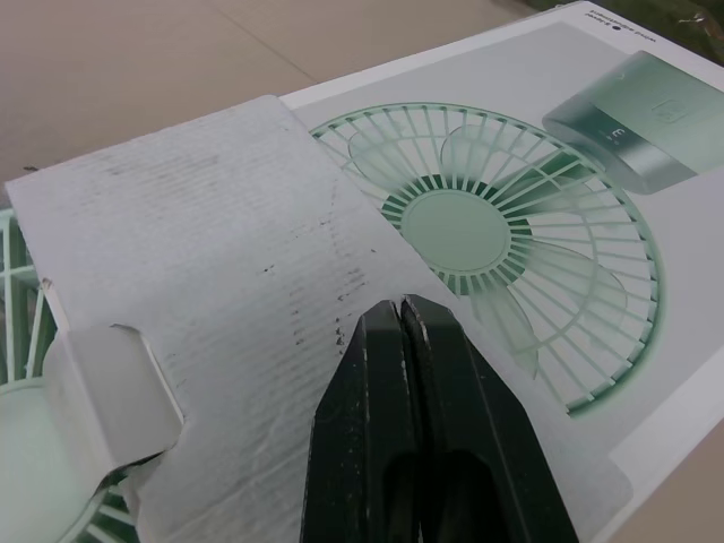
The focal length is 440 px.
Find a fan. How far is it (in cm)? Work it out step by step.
Position in the image: (518, 223)
Edge pixels: (412, 103), (642, 357)
Size in the image = sqrt((642 - 412)^2 + (357 - 103)^2) = 343 px
Actual size: about 10.4 cm
Depth = focal length * actual size / size in the image = 440 * 10.4 / 343 = 13.3 cm
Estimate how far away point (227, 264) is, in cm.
10.6
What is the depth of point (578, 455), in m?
0.088
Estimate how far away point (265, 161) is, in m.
0.130
